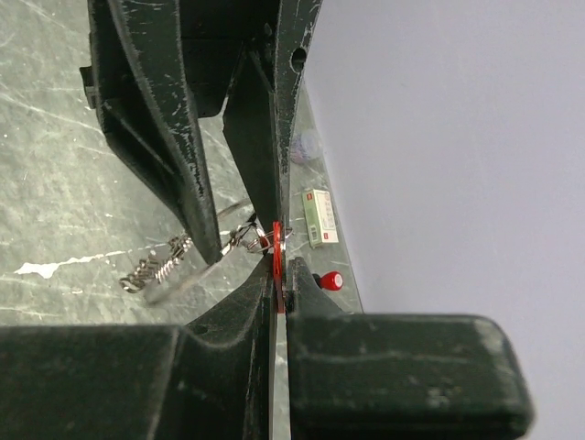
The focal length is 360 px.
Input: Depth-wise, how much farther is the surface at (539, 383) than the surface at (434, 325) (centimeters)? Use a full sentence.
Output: Relative to the camera, the surface at (539, 383) is deeper than the surface at (434, 325) by 58.7cm.
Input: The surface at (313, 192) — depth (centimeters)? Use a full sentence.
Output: The picture puts the surface at (313, 192) at a depth of 72.8cm.
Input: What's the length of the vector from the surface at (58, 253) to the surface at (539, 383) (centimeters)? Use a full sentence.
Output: distance from the surface at (58, 253) to the surface at (539, 383) is roughly 77.7cm
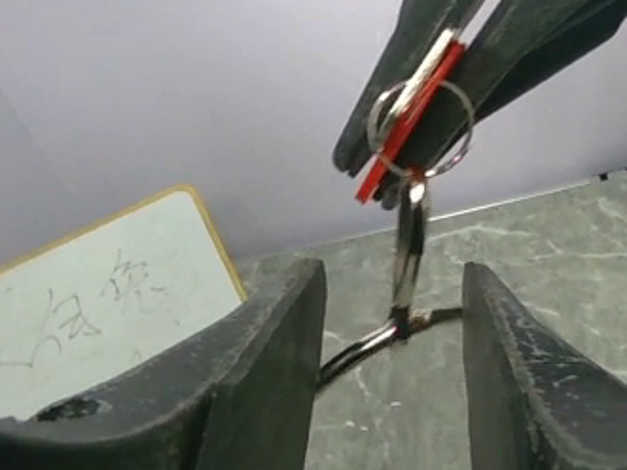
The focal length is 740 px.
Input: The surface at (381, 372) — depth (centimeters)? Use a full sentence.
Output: The picture puts the surface at (381, 372) at a depth of 64.8cm.
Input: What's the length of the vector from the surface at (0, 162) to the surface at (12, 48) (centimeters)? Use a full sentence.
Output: distance from the surface at (0, 162) to the surface at (12, 48) is roughly 12.9cm
